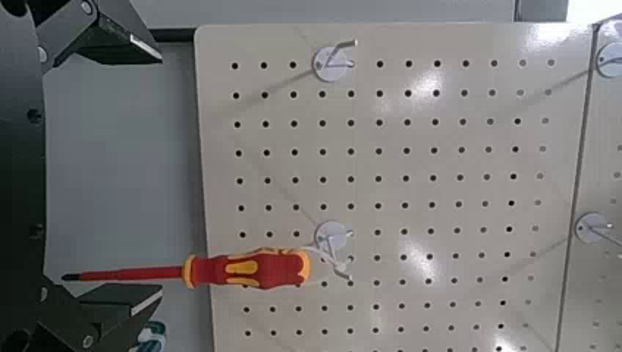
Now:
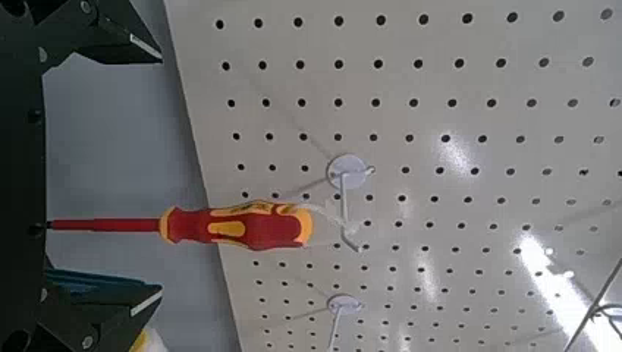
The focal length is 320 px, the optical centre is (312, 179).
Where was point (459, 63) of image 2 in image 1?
[406, 151]
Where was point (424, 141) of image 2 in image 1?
[390, 208]
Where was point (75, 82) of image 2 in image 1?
[107, 168]
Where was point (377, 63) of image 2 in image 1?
[350, 151]
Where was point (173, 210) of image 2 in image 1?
[194, 258]
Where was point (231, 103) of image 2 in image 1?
[239, 181]
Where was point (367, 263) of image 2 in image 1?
[352, 325]
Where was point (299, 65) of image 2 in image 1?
[294, 152]
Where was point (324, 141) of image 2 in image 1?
[313, 210]
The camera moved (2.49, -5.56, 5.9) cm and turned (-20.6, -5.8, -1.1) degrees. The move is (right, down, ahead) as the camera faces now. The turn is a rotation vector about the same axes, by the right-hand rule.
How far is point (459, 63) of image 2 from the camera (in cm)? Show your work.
In image 1: (406, 151)
Lens distortion: small
With the camera's turn undone = (406, 151) rotated by (20.6, 5.8, 1.1) degrees = (457, 24)
Parallax in y = 24 − 63 = -39 px
Pixels from centre = 24 − 179 = -155 px
Depth = (focal length × move down − pixels from centre × move ahead) / parallax = (320 × (-5.56) − (-155) × 5.9) / (-39) = (-1779.2 − (-914.5)) / (-39) = -864.7 / (-39) = 22.2 cm
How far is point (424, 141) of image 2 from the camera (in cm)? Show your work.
In image 1: (390, 208)
Lens distortion: small
With the camera's turn undone = (390, 208) rotated by (20.6, 5.8, 1.1) degrees = (429, 92)
Parallax in y = 92 − 141 = -49 px
Pixels from centre = 92 − 179 = -87 px
Depth = (focal length × move down − pixels from centre × move ahead) / parallax = (320 × (-5.56) − (-87) × 5.9) / (-49) = (-1779.2 − (-513.3)) / (-49) = -1265.9 / (-49) = 25.8 cm
